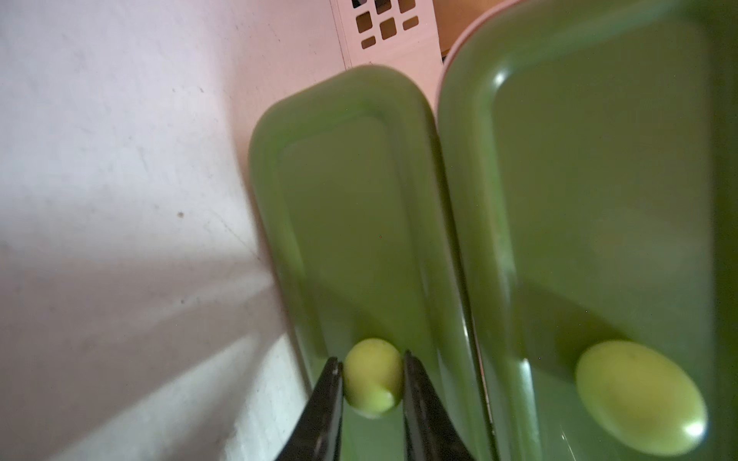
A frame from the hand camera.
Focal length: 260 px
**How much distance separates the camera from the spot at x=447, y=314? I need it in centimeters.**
8.2 cm

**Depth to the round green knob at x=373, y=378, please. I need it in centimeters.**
8.1 cm

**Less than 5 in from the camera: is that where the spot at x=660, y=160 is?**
yes

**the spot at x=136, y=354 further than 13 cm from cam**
no

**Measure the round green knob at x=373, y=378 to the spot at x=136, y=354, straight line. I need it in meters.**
0.062 m

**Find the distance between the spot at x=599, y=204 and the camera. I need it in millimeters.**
69 mm

